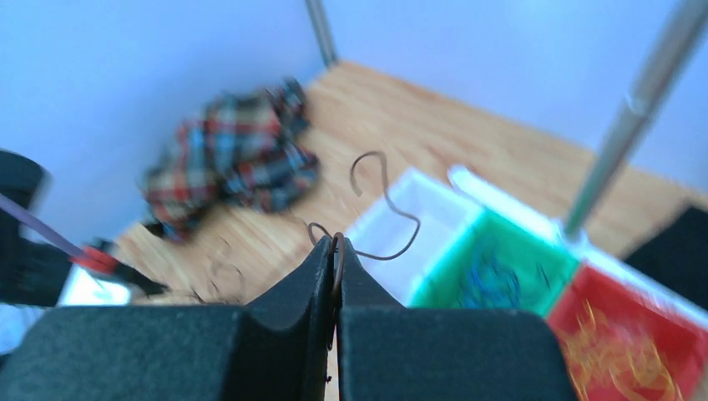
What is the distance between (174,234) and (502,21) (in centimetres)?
62.1

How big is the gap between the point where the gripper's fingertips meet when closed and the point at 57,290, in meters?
0.306

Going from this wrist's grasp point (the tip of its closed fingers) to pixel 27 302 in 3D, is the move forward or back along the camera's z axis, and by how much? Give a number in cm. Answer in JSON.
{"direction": "forward", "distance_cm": 15.4}

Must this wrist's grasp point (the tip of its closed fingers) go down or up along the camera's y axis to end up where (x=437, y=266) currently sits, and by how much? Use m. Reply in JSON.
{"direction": "down", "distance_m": 0.062}

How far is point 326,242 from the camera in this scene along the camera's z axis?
135 mm

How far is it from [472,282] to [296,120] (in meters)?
0.458

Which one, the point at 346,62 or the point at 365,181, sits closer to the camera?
the point at 365,181

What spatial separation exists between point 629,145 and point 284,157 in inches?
19.10

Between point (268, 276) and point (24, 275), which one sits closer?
point (24, 275)

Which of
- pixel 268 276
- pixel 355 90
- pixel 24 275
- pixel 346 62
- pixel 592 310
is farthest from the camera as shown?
pixel 346 62

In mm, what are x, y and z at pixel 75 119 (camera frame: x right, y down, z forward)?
(-457, -132, 590)

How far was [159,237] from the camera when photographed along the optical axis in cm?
63.7

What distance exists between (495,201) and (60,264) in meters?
0.520

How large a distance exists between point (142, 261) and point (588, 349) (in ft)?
2.233

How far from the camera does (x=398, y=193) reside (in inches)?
20.09

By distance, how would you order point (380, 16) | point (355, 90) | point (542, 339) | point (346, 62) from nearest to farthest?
point (542, 339), point (380, 16), point (355, 90), point (346, 62)

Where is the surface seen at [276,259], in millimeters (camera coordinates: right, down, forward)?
(-118, 98, 576)

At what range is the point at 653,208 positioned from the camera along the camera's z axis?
490mm

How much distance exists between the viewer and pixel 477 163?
0.602 m

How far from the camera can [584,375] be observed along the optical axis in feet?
1.269

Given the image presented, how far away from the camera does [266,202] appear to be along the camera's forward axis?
614 mm

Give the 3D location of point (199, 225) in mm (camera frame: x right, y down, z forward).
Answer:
(-276, 49, 655)

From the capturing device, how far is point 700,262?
407 mm

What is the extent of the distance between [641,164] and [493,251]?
27.4cm

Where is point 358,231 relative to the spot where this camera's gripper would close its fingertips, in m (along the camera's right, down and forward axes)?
(0.017, 0.025, 0.336)

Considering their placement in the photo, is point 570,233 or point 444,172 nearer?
point 570,233

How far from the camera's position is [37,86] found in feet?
1.764
